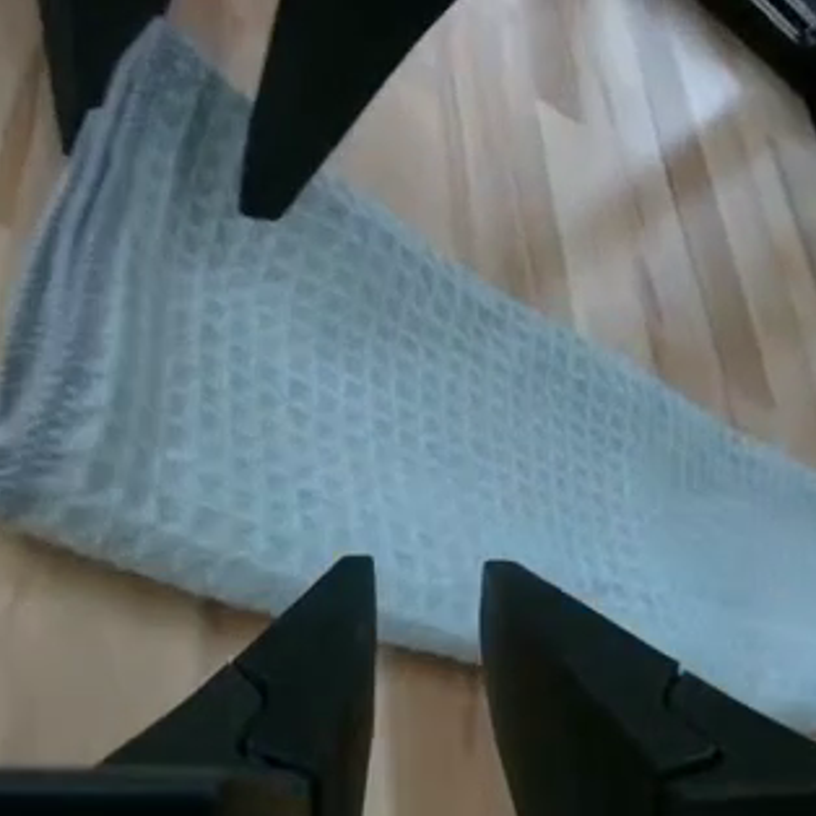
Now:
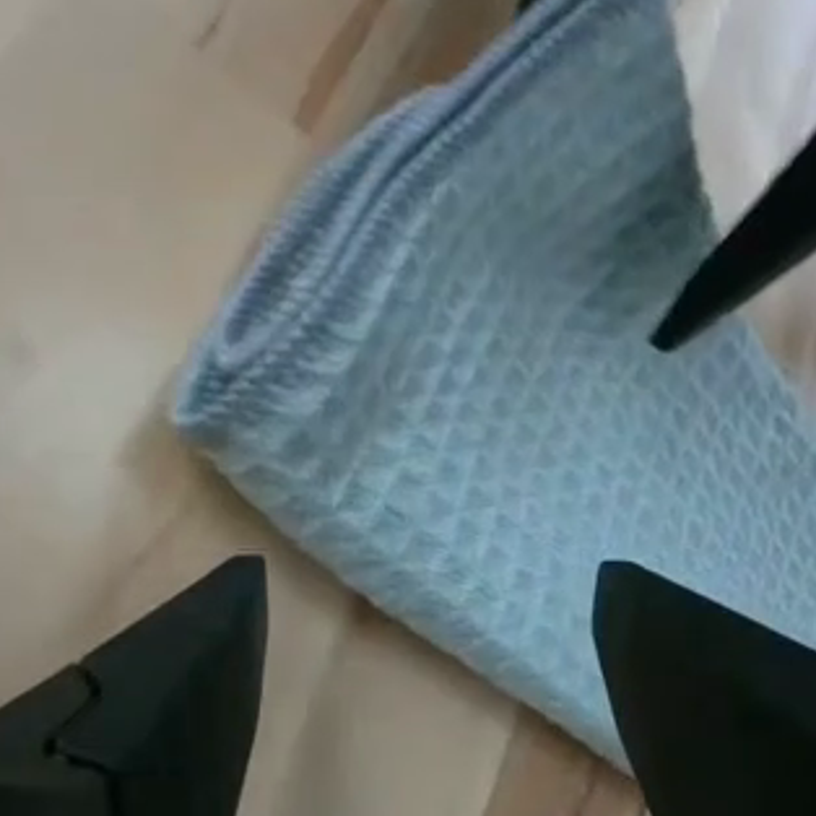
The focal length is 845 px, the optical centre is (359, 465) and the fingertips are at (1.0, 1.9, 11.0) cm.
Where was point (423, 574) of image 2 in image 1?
[253, 556]
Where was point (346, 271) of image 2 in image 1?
[78, 322]
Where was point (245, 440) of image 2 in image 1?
[49, 487]
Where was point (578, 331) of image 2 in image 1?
[307, 316]
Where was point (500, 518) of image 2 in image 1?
[302, 491]
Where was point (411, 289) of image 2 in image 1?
[140, 321]
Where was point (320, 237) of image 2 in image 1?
[46, 303]
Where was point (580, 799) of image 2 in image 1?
[467, 709]
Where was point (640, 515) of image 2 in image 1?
[426, 450]
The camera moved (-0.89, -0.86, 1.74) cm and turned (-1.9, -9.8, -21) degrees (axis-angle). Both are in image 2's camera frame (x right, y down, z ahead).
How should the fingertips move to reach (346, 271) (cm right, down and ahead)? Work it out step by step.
Same point in image 1: (78, 322)
Lens distortion: small
Without the rotation = (78, 322) rotated by (1.9, 9.8, 21) degrees = (299, 236)
Shift in x = 299 - 346 = -47 px
Pixels from centre = 299 - 359 = -60 px
Depth = (focal length × move right - pixels from centre × move ahead) / shift = (845 × (-0.89) - (-60) × 1.74) / (-47) = (-752.05 - (-104.4)) / (-47) = -647.65 / (-47) = 13.8 cm
Right of the camera = (x - centre x) × depth / focal length = (346 - 359) × 13.8 / 845 = -0.2 cm
Down from the camera = (y - centre y) × depth / focal length = (271 - 465) × 13.8 / 845 = -3.2 cm
Offset = (right, down, depth) - fingertips = (-0.2, -3.2, 13.8) - (1.0, 1.9, 11.0) = (-1.2, -5.1, 2.8) cm
Is that point where the fingertips would close? no
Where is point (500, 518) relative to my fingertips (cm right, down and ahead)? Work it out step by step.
Same point in image 1: (302, 491)
Lens distortion: small
Without the rotation = (302, 491) rotated by (1.9, 9.8, 21) degrees = (443, 468)
Shift in x = 443 - 500 = -57 px
Pixels from centre = 443 - 359 = 84 px
Depth = (focal length × move right - pixels from centre × move ahead) / shift = (845 × (-0.89) - 84 × 1.74) / (-57) = (-752.05 - 146.16) / (-57) = -898.21 / (-57) = 15.8 cm
Right of the camera = (x - centre x) × depth / focal length = (500 - 359) × 15.8 / 845 = 2.6 cm
Down from the camera = (y - centre y) × depth / focal length = (518 - 465) × 15.8 / 845 = 1.0 cm
Offset = (right, down, depth) - fingertips = (2.6, 1.0, 15.8) - (1.0, 1.9, 11.0) = (1.6, -0.9, 4.8) cm
Is that point where the fingertips would close? no
